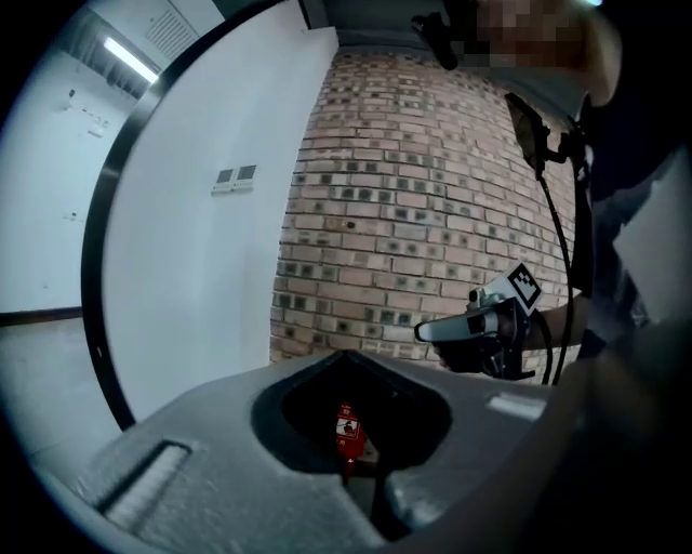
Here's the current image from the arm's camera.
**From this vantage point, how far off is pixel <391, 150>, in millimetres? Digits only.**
555

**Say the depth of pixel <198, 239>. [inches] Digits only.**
15.8

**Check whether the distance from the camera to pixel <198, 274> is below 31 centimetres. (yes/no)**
no

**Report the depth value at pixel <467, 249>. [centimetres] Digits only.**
51.8

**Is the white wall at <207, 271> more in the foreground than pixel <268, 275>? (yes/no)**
yes

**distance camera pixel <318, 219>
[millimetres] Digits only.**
583

